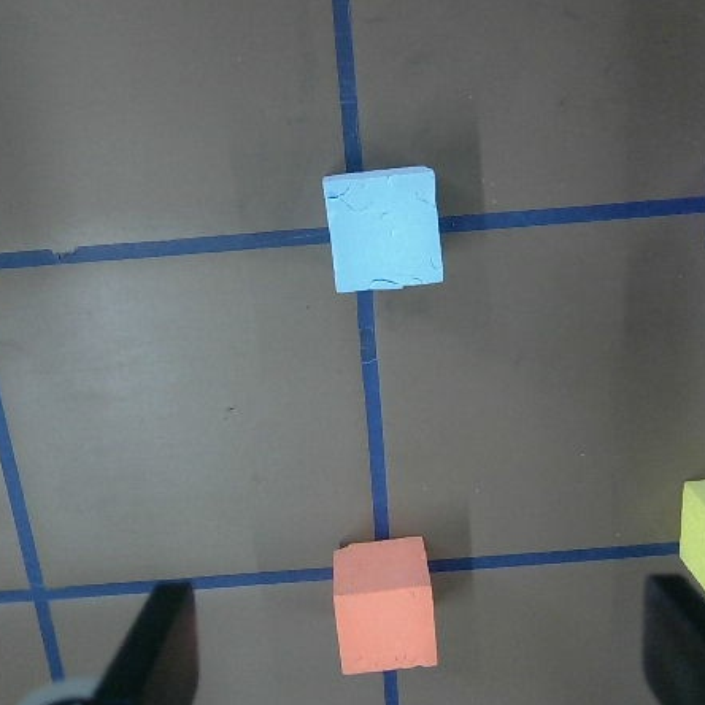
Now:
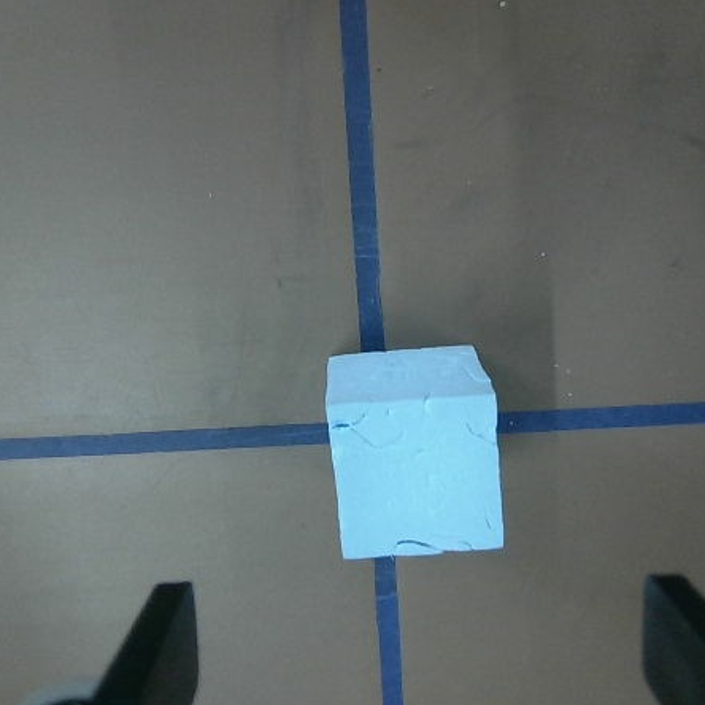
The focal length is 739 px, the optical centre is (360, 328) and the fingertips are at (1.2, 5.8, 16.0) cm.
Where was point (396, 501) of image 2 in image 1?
[371, 250]
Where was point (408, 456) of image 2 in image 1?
[378, 217]
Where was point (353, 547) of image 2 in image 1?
[342, 283]
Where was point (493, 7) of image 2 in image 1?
out of view
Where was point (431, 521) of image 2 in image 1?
[394, 264]
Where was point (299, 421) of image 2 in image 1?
[304, 226]
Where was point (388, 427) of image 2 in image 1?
[364, 197]
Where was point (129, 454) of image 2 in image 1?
[182, 255]
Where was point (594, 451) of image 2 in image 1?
[513, 244]
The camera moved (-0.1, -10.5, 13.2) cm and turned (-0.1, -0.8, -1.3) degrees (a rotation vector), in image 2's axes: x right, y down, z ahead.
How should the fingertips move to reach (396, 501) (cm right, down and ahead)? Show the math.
Match in image 1: (371, 250)
Lens distortion: small
With the camera's turn undone = (371, 250) rotated by (0.1, 0.8, 1.3) degrees = (383, 249)
Parallax in y = 249 - 501 = -252 px
Pixels from centre = 249 - 328 = -79 px
Depth = (focal length * move down - pixels from centre * move ahead) / parallax = (739 * (-10.5) - (-79) * 13.2) / (-252) = (-7759.5 - (-1042.8)) / (-252) = -6716.7 / (-252) = 26.7 cm
Right of the camera = (x - centre x) * depth / focal length = (396 - 360) * 26.7 / 739 = 1.3 cm
Down from the camera = (y - centre y) * depth / focal length = (501 - 328) * 26.7 / 739 = 6.3 cm
From the fingertips = (right, down, depth) - fingertips = (1.3, 6.3, 26.7) - (1.2, 5.8, 16.0) = (0.1, 0.5, 10.7) cm
Between the fingers? no
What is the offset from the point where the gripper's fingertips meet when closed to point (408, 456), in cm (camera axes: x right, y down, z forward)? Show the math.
Match in image 1: (378, 217)
Lens distortion: small
With the camera's turn undone = (378, 217) rotated by (0.1, 0.8, 1.3) degrees = (391, 216)
Parallax in y = 216 - 456 = -240 px
Pixels from centre = 216 - 328 = -112 px
Depth = (focal length * move down - pixels from centre * move ahead) / parallax = (739 * (-10.5) - (-112) * 13.2) / (-240) = (-7759.5 - (-1478.4)) / (-240) = -6281.1 / (-240) = 26.2 cm
Right of the camera = (x - centre x) * depth / focal length = (408 - 360) * 26.2 / 739 = 1.7 cm
Down from the camera = (y - centre y) * depth / focal length = (456 - 328) * 26.2 / 739 = 4.5 cm
From the fingertips = (right, down, depth) - fingertips = (1.7, 4.5, 26.2) - (1.2, 5.8, 16.0) = (0.5, -1.3, 10.2) cm
Between the fingers? no
